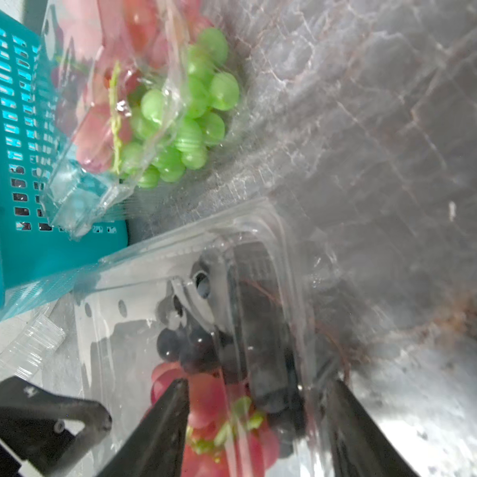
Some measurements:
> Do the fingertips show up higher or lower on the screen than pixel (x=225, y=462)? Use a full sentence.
The fingertips are higher in the image.
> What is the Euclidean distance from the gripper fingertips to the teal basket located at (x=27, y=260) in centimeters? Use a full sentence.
The Euclidean distance from the gripper fingertips to the teal basket is 20.1 centimetres.
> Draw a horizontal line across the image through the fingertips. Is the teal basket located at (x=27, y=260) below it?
No.
